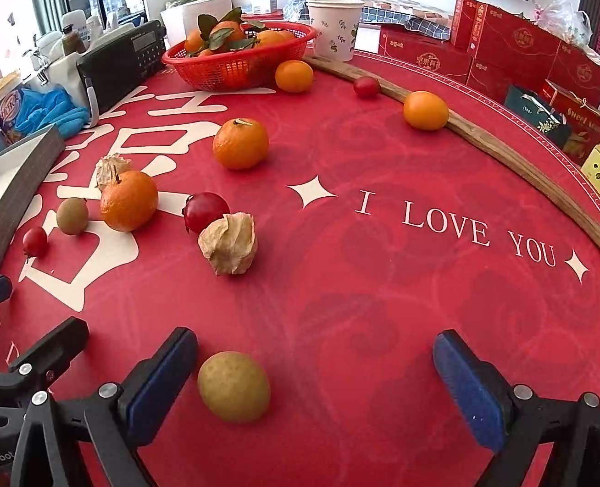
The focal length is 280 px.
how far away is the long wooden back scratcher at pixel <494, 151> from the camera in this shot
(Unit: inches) 7.0 inches
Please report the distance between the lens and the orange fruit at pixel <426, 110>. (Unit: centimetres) 18.2 centimetres
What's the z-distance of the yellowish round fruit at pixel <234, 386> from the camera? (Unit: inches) 3.3 inches
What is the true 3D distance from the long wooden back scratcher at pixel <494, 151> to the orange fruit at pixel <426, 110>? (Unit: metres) 0.065 metres
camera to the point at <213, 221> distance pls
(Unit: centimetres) 12.0 centimetres
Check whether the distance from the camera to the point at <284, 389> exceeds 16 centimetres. no
